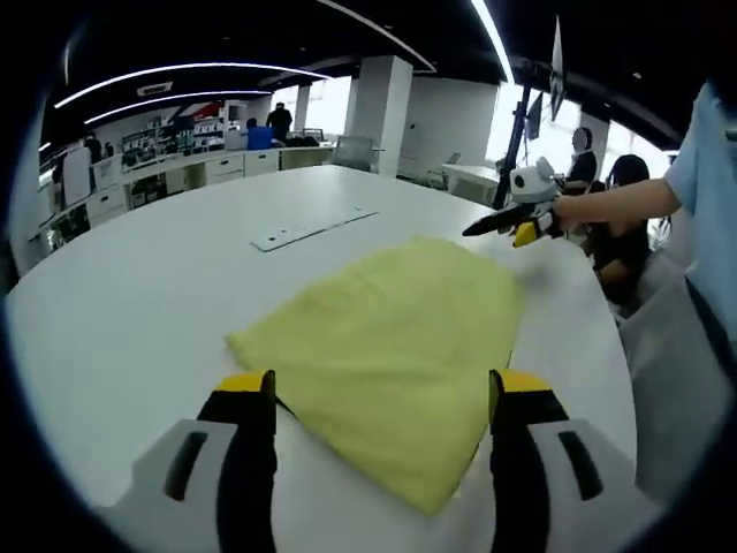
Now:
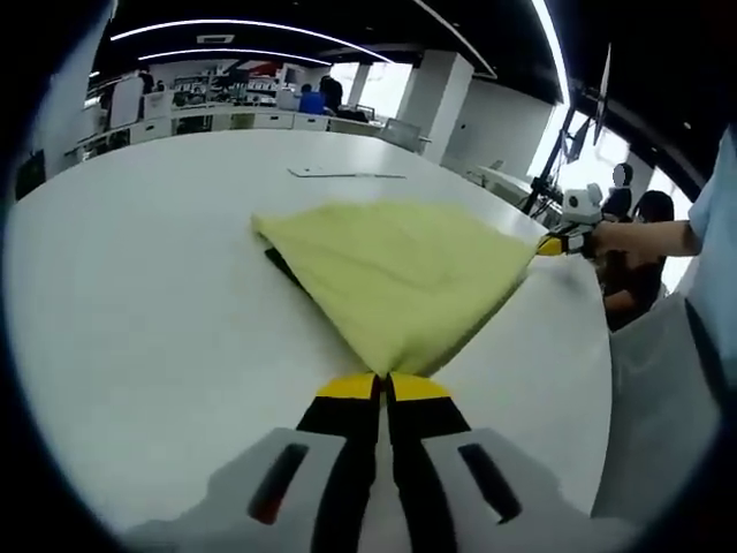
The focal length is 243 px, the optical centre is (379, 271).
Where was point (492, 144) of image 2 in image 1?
[445, 138]
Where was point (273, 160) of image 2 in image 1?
[232, 231]
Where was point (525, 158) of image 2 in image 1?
[480, 143]
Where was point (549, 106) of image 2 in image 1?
[494, 87]
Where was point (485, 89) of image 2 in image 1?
[427, 84]
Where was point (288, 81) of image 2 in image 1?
[232, 118]
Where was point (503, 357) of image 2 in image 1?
hidden
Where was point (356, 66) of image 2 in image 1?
[296, 89]
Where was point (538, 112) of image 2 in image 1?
[484, 96]
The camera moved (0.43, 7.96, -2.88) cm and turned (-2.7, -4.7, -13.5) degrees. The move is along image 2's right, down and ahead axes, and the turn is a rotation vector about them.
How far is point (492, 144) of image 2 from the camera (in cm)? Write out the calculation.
Same point in image 1: (445, 138)
Lens distortion: too large to triangulate
Depth: about 393.7 cm
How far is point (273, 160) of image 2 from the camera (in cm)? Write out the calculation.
Same point in image 1: (232, 231)
Lens distortion: too large to triangulate
Depth: about 43.5 cm
